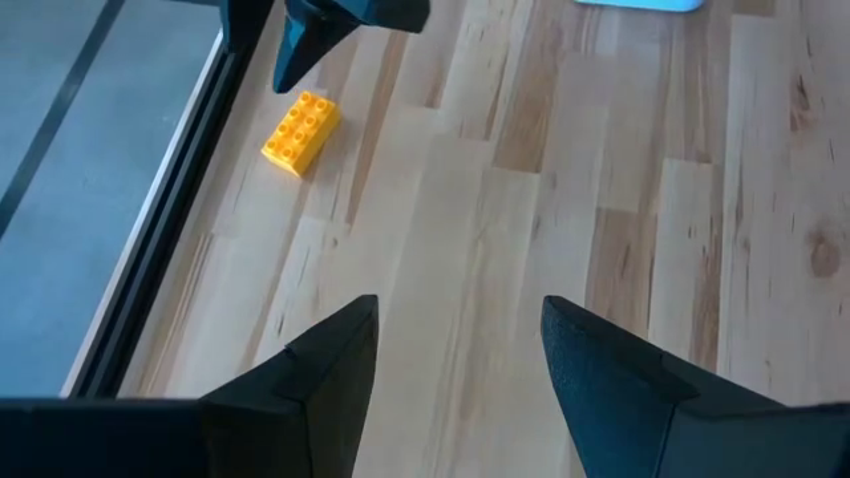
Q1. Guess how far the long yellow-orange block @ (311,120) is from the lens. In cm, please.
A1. 34.3

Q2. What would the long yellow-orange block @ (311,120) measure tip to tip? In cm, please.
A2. 6.6

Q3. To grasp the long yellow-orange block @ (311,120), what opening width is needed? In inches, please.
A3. 1.4

